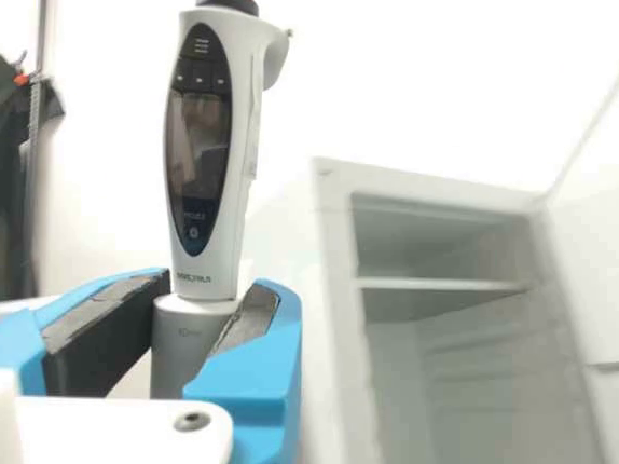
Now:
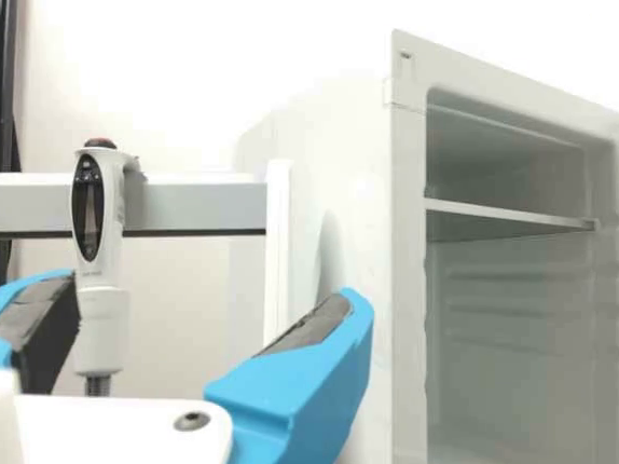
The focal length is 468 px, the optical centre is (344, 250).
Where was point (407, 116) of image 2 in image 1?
[331, 216]
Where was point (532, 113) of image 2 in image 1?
[446, 201]
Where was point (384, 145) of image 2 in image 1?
[317, 241]
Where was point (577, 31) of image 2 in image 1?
[485, 132]
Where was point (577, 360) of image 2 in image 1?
[541, 413]
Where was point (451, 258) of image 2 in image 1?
[424, 333]
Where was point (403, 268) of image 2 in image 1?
[343, 338]
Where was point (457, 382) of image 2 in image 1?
[448, 454]
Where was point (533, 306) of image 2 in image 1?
[496, 368]
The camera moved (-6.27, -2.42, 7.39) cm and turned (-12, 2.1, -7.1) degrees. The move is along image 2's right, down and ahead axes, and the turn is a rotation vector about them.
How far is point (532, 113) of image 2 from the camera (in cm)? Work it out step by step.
Match in image 1: (446, 201)
Lens distortion: small
With the camera's turn undone = (446, 201) rotated by (12, -2.1, 7.1) degrees = (444, 112)
Shift in x = 444 − 532 = -88 px
Pixels from centre = 444 − 344 = 100 px
Depth = (focal length × move right − pixels from centre × move ahead) ÷ shift = (468 × (-6.27) − 100 × 7.39) ÷ (-88) = (-2934.36 − 739) ÷ (-88) = -3673.36 ÷ (-88) = 41.7 cm
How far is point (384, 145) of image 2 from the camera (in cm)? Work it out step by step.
Match in image 1: (317, 241)
Lens distortion: small
With the camera's turn undone = (317, 241) rotated by (12, -2.1, 7.1) degrees = (306, 137)
Shift in x = 306 − 384 = -78 px
Pixels from centre = 306 − 344 = -38 px
Depth = (focal length × move right − pixels from centre × move ahead) ÷ shift = (468 × (-6.27) − (-38) × 7.39) ÷ (-78) = (-2934.36 − (-280.82)) ÷ (-78) = -2653.54 ÷ (-78) = 34.0 cm
